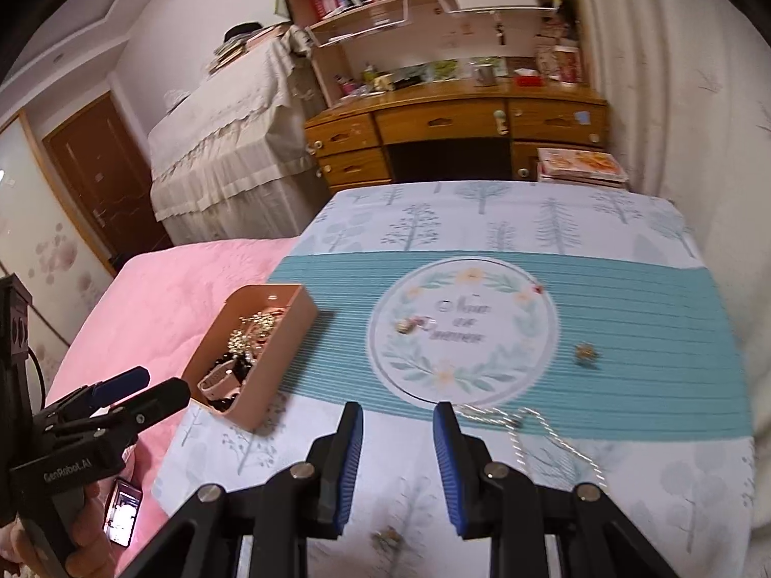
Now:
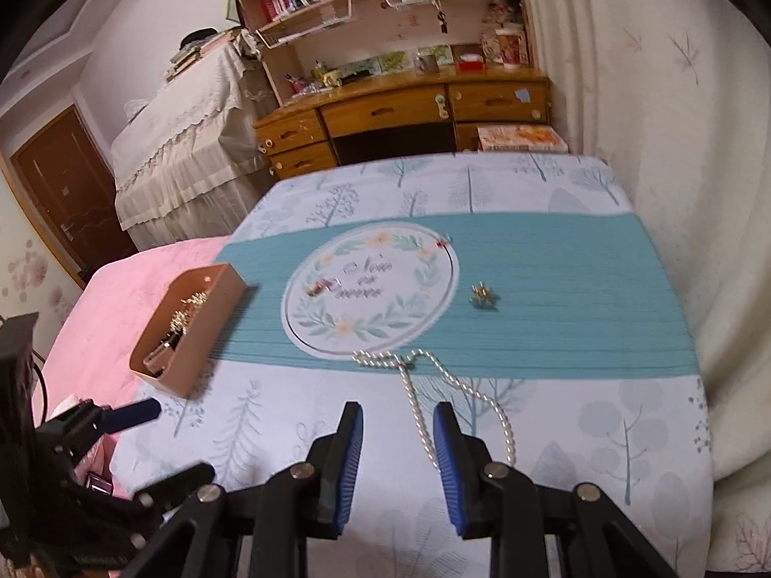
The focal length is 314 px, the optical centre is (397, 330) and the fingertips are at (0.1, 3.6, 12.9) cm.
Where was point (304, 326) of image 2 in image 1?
[397, 368]
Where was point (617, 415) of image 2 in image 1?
[689, 474]
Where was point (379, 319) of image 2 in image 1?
[482, 370]
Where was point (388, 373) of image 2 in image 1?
[496, 430]
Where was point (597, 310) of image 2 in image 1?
[680, 372]
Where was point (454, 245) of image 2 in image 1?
[551, 291]
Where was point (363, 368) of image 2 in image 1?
[469, 423]
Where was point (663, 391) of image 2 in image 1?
[725, 452]
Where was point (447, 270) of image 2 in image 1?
[547, 320]
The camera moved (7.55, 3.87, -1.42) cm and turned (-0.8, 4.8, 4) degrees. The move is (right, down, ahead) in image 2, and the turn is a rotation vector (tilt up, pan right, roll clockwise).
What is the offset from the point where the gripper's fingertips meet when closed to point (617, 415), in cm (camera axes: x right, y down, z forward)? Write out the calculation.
Same point in image 1: (689, 474)
Lens distortion: too large to triangulate
Depth ≈ 19.1 cm
Right of the camera ≈ 16.9 cm
Down from the camera ≈ 6.6 cm
Offset = (right, down, depth) − fingertips = (16.9, 6.6, 19.1) − (0.1, 3.6, 12.9) = (16.8, 3.0, 6.2) cm
Would the fingertips close on that exact spot? no
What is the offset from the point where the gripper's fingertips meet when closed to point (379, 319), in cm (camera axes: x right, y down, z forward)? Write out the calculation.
Same point in image 1: (482, 370)
Lens distortion: small
Without the rotation = (482, 370) rotated by (0.8, -4.8, -4) degrees = (457, 360)
Parallax in x = 457 − 379 = 78 px
Pixels from centre = 457 − 397 = 60 px
Depth = (focal length × move right − pixels from centre × move ahead) / parallax = (314 × 7.55 − 60 × (-1.42)) / 78 = (2370.7 − (-85.2)) / 78 = 2455.9 / 78 = 31.5 cm
Right of the camera = (x − centre x) × depth / focal length = (379 − 397) × 31.5 / 314 = -1.8 cm
Down from the camera = (y − centre y) × depth / focal length = (319 − 330) × 31.5 / 314 = -1.1 cm
Offset = (right, down, depth) − fingertips = (-1.8, -1.1, 31.5) − (0.1, 3.6, 12.9) = (-1.9, -4.7, 18.6) cm
Would the fingertips close on that exact spot? no
